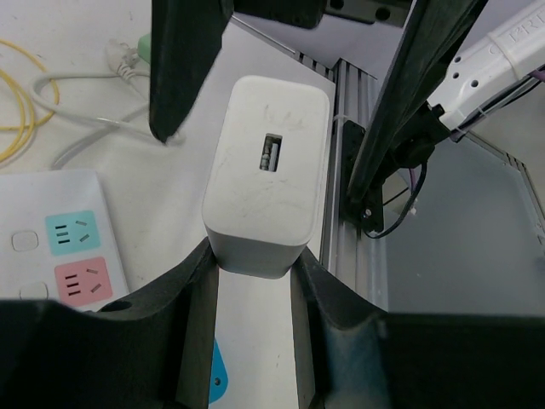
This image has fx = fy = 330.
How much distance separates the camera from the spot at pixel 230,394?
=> 7.4 centimeters
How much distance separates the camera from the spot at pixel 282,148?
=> 9.8 centimeters
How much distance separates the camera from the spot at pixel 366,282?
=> 41.2 centimeters
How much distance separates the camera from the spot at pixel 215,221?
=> 8.9 centimeters
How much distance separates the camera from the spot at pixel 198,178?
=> 37.7 centimeters
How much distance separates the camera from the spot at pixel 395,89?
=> 9.5 centimeters
